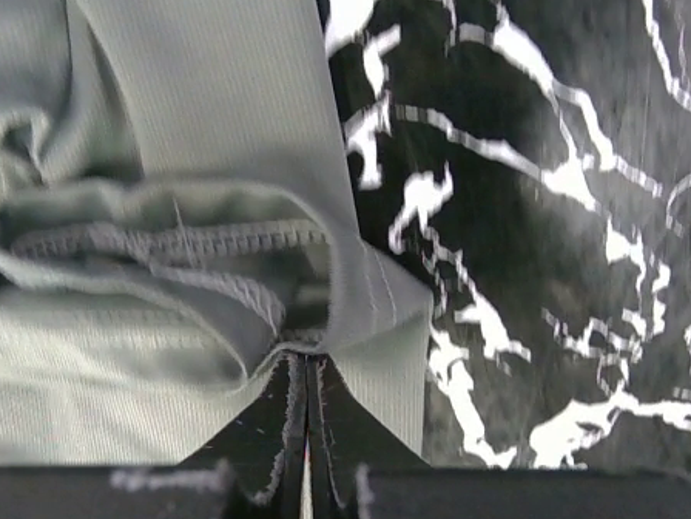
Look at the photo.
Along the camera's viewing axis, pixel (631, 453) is 17 cm out.
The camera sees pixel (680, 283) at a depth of 15 cm.
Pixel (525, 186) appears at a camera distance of 15 cm.
